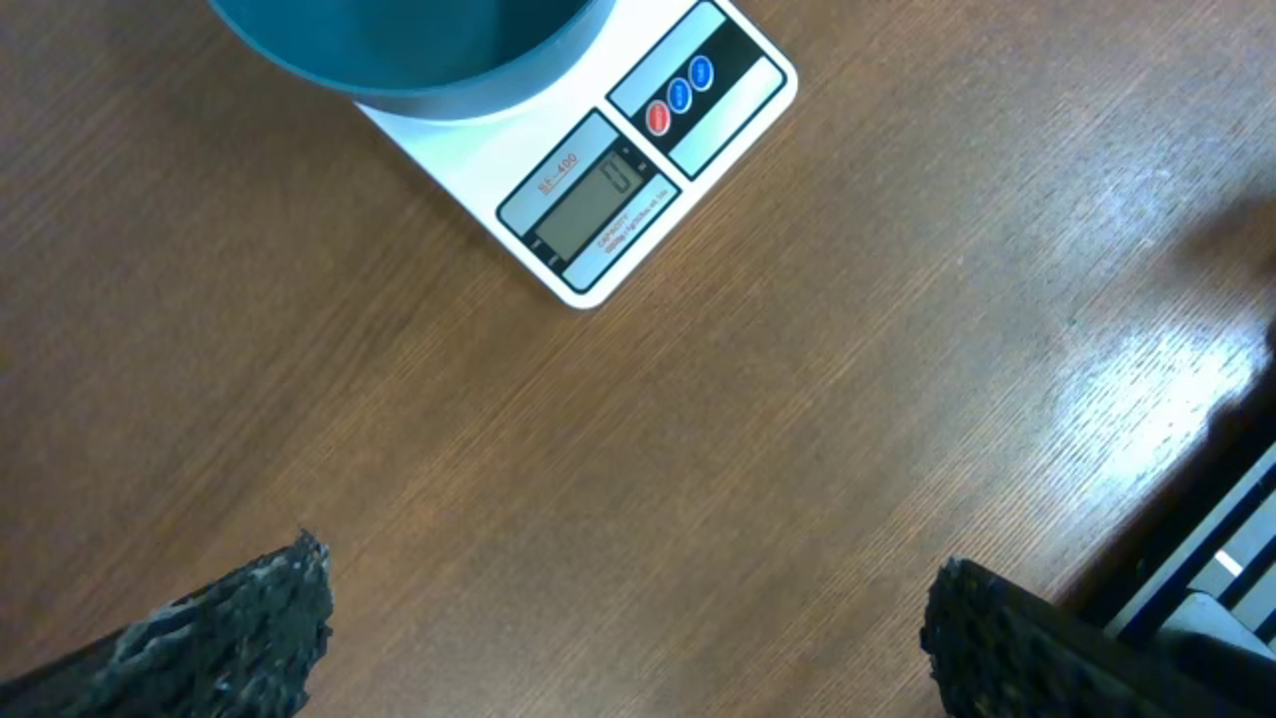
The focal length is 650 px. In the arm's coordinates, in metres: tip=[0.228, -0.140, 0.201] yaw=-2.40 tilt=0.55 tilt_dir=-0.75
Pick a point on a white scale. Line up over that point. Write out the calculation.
White scale: pixel (583, 170)
Going straight down, the gripper lands at: (657, 471)
Offset right in the picture: about -0.036 m
Offset up in the picture: about 0.137 m
Picture right, in the arm's axes = (cos(yaw), sin(yaw)) = (cos(-2.40), sin(-2.40)) = (-0.737, -0.675)
Picture up, in the arm's axes = (-sin(yaw), cos(yaw)) = (0.675, -0.737)
Move = offset right * picture right + offset up * picture up = -0.036 * (-0.737, -0.675) + 0.137 * (0.675, -0.737) = (0.119, -0.077) m
Target = tip + move = (0.228, -0.140) + (0.119, -0.077) = (0.347, -0.217) m
Distance to move = sqrt(0.119^2 + (-0.077)^2) = 0.142 m
Lined up before moving (within 0.02 m)? 0.142 >= 0.02, so no
